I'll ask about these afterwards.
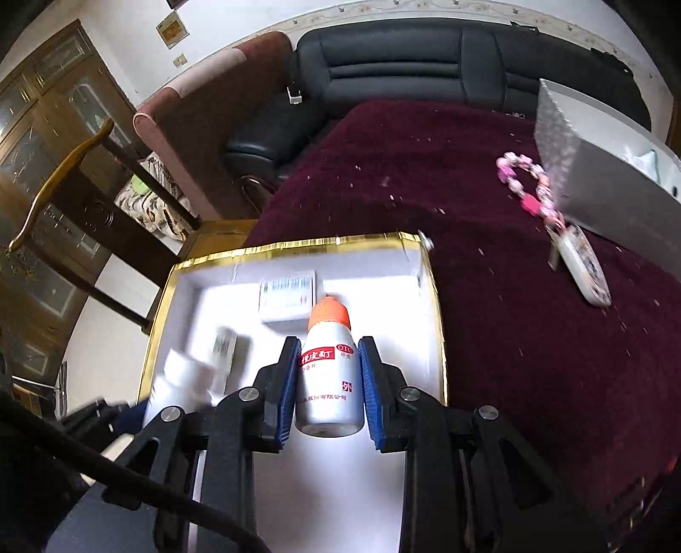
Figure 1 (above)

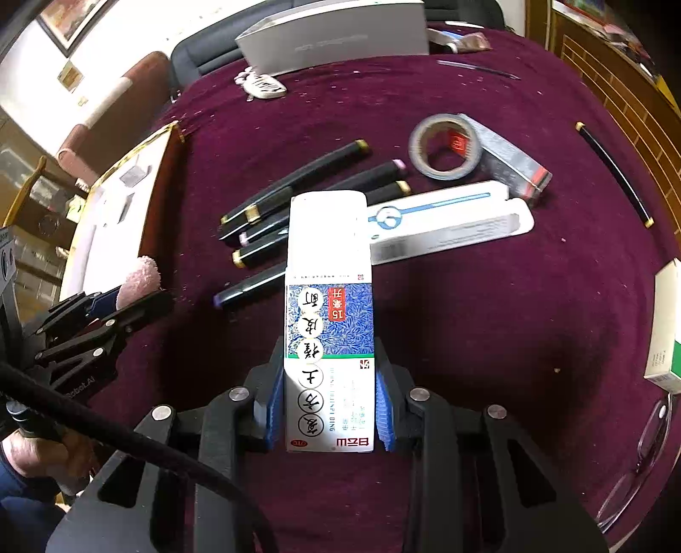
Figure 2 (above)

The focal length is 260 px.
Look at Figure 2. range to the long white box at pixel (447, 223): 0.153 meters
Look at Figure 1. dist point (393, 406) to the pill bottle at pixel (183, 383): 0.103 meters
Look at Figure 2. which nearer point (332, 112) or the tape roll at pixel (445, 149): the tape roll at pixel (445, 149)
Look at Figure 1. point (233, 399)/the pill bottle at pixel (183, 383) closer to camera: point (233, 399)
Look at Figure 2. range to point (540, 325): 0.129 meters
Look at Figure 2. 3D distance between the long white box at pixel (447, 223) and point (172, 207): 0.301 meters
